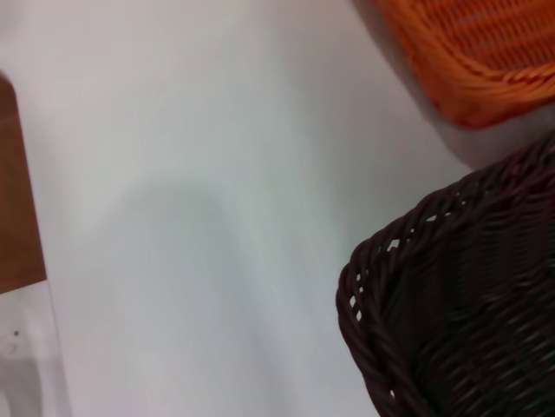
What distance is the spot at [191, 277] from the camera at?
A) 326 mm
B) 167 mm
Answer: A
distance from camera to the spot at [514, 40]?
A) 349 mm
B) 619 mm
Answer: A
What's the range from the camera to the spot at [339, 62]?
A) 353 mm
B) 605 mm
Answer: A
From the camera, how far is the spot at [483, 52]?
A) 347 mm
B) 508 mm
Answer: A
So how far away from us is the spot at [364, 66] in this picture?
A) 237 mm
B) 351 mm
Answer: B
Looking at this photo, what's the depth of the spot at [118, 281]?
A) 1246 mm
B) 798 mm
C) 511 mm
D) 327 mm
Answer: D
